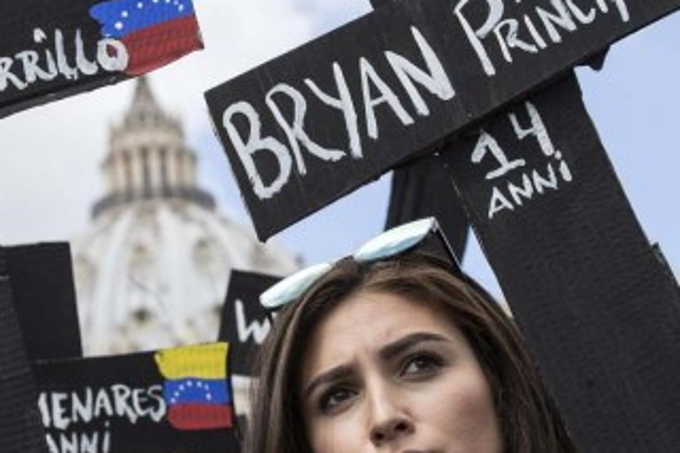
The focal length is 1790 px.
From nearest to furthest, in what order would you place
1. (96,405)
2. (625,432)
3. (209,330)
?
(625,432)
(96,405)
(209,330)

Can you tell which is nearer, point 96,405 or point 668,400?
point 668,400

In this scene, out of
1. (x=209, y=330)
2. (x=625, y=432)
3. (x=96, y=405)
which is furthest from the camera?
(x=209, y=330)

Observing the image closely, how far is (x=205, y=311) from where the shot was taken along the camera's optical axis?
200 ft

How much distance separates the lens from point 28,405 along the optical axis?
2256 mm

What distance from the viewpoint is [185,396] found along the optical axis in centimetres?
359

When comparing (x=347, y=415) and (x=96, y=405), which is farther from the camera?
(x=96, y=405)

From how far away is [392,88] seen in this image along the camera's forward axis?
2.22 meters

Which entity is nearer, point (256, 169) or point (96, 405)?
point (256, 169)

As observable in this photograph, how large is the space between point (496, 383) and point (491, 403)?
37mm

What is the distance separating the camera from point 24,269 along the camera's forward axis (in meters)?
3.67

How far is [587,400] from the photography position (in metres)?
2.11

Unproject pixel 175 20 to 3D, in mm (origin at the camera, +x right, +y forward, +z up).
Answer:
(-212, 2294, 266)

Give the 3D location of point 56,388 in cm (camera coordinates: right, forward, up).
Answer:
(-58, 361, -33)

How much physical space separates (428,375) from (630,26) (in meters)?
0.49

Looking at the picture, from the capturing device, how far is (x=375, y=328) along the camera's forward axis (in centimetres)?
218

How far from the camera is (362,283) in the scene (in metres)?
2.25

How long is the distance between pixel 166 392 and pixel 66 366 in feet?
0.71

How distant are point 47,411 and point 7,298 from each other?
1358 millimetres

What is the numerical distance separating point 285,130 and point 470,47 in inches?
9.9

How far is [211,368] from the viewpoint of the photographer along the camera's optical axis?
358 centimetres

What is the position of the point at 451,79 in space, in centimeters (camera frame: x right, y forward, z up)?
(14, 222, 18)

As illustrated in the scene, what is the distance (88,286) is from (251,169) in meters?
77.2
